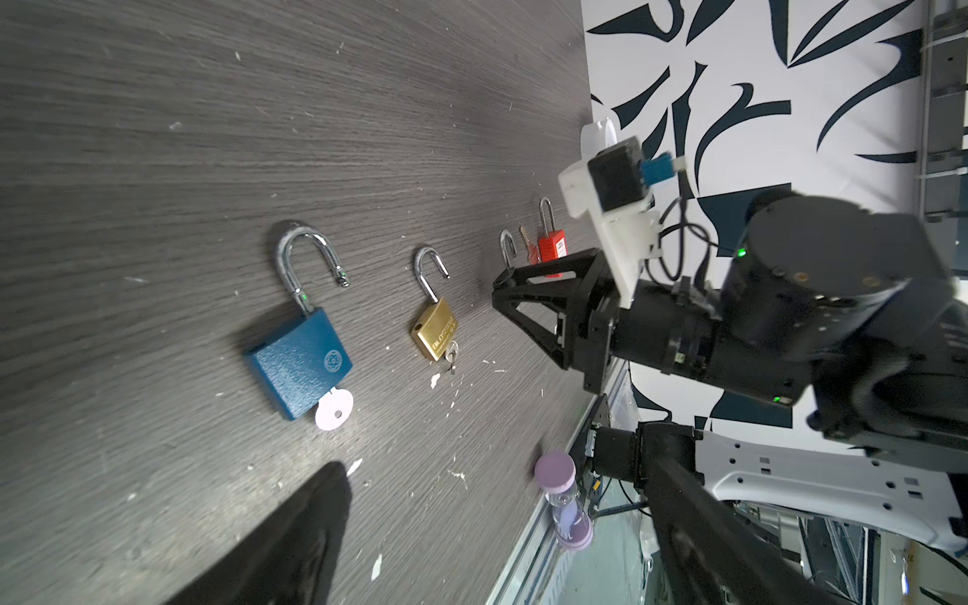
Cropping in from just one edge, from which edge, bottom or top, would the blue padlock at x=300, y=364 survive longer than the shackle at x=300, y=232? Top
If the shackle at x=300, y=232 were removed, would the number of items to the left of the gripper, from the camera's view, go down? Yes
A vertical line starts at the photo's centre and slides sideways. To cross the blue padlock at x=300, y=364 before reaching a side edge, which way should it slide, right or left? Left
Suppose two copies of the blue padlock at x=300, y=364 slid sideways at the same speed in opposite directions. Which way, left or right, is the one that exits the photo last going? Right
